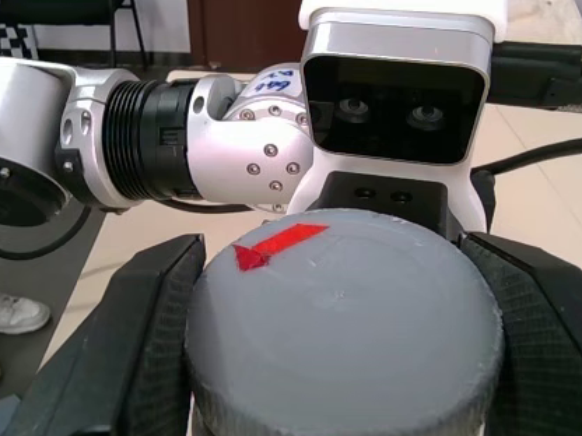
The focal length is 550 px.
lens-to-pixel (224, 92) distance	228 mm
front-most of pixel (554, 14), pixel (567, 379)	Pixel (567, 379)
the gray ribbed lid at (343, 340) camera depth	75 mm
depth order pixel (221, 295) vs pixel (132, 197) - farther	Pixel (132, 197)
